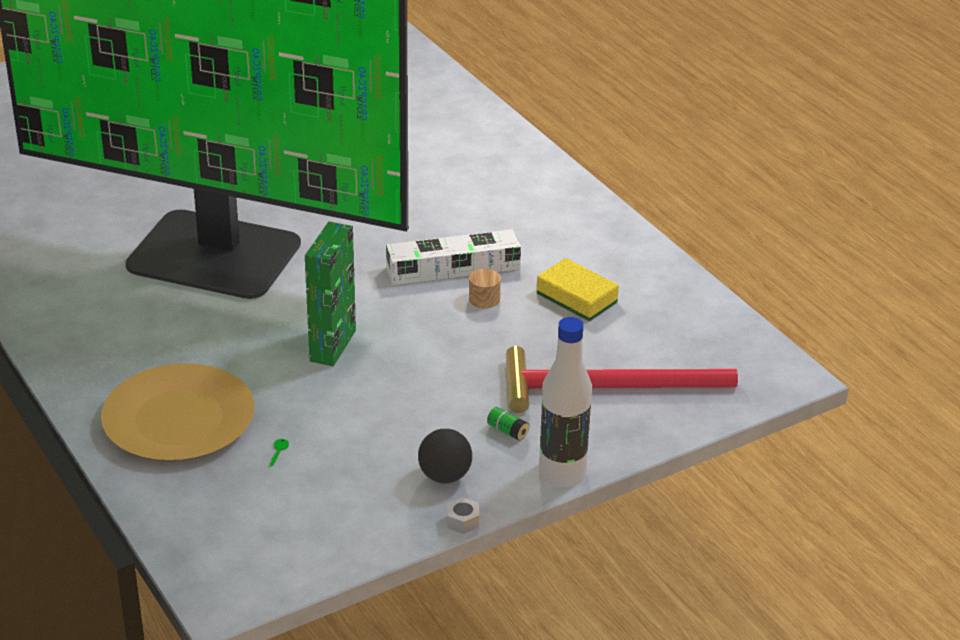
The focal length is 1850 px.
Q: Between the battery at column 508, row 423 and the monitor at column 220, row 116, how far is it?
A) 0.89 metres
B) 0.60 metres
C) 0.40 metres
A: B
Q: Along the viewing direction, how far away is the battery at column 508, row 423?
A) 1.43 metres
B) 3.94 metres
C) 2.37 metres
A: C
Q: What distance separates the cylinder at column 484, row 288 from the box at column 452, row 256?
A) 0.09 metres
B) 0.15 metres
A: A
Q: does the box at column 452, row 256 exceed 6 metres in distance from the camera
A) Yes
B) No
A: B
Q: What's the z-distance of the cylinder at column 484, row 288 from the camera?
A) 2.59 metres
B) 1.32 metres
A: A
